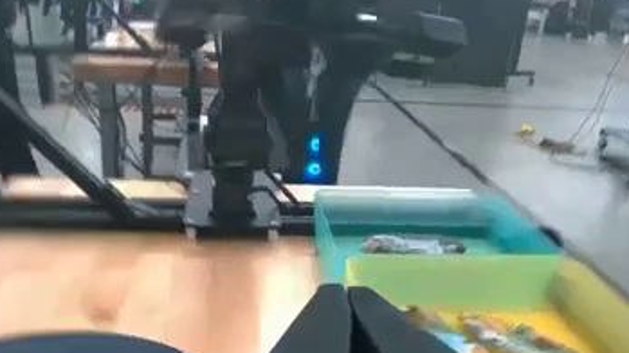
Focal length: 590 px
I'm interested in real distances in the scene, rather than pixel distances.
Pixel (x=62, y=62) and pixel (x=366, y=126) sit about 2.92 metres from each other.
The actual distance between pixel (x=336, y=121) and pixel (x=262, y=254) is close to 0.38 metres.
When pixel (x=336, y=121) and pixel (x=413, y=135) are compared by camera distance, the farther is pixel (x=413, y=135).
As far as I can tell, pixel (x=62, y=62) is 1.95 metres from the camera.
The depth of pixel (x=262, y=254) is 0.72 metres.
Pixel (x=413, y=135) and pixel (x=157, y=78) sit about 2.88 metres from each other.
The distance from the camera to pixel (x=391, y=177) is 3.56 metres.
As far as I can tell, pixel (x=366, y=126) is 4.59 metres from the camera.
